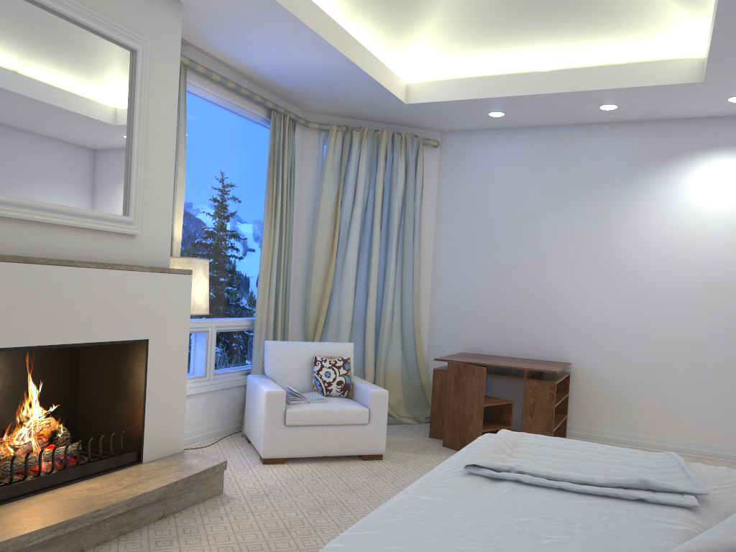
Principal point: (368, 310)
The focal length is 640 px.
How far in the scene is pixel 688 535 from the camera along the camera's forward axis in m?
1.55

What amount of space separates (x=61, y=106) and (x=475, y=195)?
3.53 m

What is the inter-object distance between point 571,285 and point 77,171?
3739 millimetres

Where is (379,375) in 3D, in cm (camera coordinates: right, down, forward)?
(10, 55, 532)

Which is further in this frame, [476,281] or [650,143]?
[476,281]

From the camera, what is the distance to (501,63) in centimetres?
455

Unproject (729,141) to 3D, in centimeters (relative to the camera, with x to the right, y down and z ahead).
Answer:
(263, -123, 463)

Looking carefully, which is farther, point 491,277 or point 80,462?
point 491,277

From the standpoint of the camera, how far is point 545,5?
408cm

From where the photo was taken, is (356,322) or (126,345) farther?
(356,322)

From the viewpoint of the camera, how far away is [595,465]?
209cm

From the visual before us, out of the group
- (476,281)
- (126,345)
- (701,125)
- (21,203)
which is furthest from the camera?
(476,281)

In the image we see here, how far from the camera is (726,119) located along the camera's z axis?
15.2 feet

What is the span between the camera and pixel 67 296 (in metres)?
2.66

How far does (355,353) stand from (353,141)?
68.8 inches

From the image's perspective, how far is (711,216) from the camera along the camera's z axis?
4.68 meters

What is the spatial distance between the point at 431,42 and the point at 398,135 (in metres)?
0.91

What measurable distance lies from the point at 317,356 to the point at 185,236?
3.81 feet

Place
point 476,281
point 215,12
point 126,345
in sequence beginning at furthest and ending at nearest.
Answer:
point 476,281 > point 215,12 > point 126,345

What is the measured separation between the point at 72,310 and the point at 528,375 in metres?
3.10

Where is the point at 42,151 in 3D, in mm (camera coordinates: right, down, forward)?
(-1333, -650, 2603)

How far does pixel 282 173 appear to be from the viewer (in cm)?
476

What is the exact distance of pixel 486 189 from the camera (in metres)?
5.38
